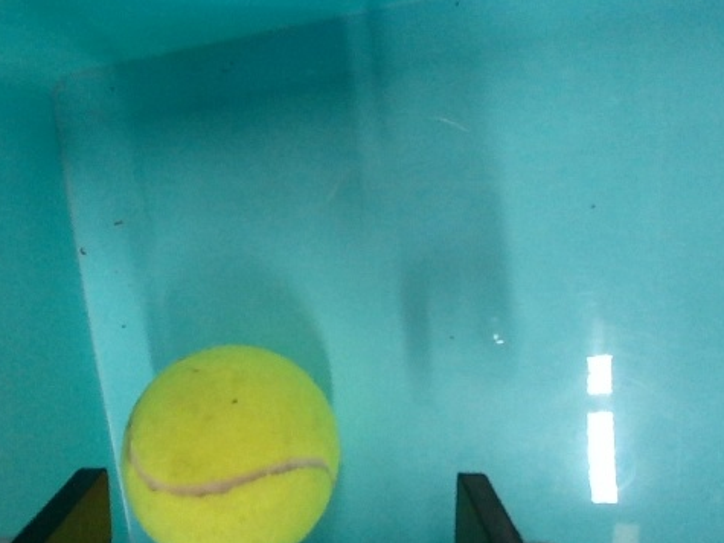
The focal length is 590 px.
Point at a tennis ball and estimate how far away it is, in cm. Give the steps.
Position in the image: (229, 440)
Opposite edges: (135, 409), (325, 505)
Span in the image = √((325 - 135)² + (505 - 409)²) = 213 px
Actual span ≈ 6.0 cm
Depth = focal length × actual span / span in the image = 590 × 6.0 / 213 = 16.6 cm
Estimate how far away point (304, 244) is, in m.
0.202
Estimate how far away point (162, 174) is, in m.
0.209
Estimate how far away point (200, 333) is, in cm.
21.4
